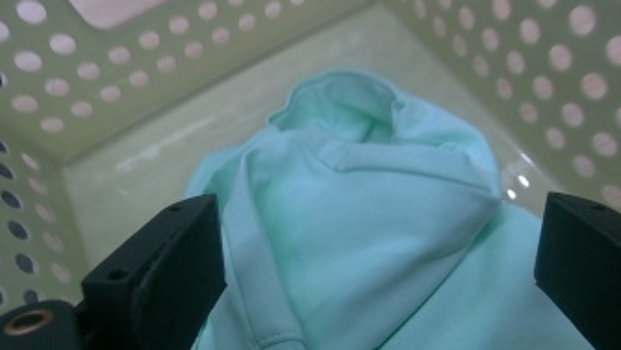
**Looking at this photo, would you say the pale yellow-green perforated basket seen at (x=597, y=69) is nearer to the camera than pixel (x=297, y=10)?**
yes

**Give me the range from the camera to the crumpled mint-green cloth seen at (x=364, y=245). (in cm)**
11.9 cm

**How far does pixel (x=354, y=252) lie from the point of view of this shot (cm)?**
11.8 cm

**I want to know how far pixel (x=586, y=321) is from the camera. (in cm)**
7.4 cm

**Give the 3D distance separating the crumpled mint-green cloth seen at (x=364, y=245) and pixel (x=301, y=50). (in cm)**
13.6 cm

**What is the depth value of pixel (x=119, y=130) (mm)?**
215 mm

